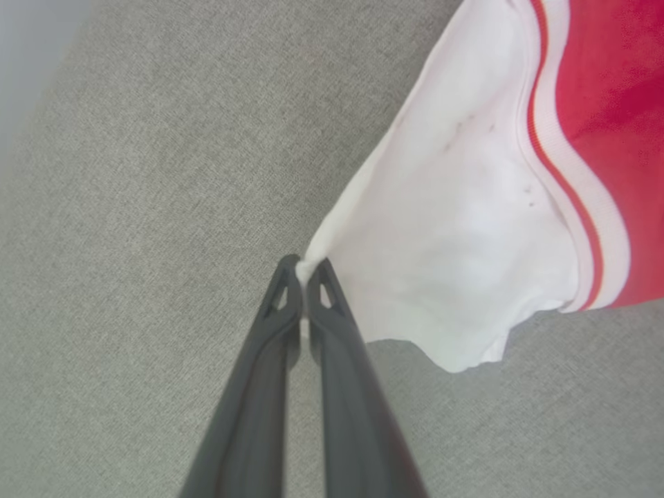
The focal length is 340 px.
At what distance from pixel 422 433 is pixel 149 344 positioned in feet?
0.54

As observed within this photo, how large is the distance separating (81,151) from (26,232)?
0.07m

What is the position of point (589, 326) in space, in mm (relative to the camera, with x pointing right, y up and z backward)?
(123, -37, -164)

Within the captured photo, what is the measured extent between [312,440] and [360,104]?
180mm

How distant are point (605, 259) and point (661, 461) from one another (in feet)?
0.42

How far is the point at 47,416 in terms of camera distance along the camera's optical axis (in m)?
0.22

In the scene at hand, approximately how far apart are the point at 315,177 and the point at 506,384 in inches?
5.59

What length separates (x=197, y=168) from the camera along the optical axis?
0.615 ft

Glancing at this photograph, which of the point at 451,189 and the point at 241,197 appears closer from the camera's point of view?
the point at 451,189

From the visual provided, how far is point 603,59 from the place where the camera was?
5.21 inches

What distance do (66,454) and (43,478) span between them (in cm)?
3.7

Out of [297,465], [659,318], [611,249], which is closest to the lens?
[611,249]

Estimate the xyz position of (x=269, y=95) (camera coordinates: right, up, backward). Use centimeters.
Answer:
(-3.4, 8.3, -17.7)

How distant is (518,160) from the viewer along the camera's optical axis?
0.15 metres

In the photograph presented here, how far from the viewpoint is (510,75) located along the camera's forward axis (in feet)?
0.48

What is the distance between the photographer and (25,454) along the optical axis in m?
0.23

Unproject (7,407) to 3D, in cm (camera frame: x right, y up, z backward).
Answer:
(-23.7, -11.7, -23.1)

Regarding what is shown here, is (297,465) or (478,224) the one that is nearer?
(478,224)

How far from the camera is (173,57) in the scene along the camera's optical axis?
0.19m

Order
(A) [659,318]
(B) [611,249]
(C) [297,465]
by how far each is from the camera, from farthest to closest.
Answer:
(C) [297,465] > (A) [659,318] > (B) [611,249]

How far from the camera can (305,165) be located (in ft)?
0.58

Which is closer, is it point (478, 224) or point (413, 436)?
point (478, 224)

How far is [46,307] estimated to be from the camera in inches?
8.48
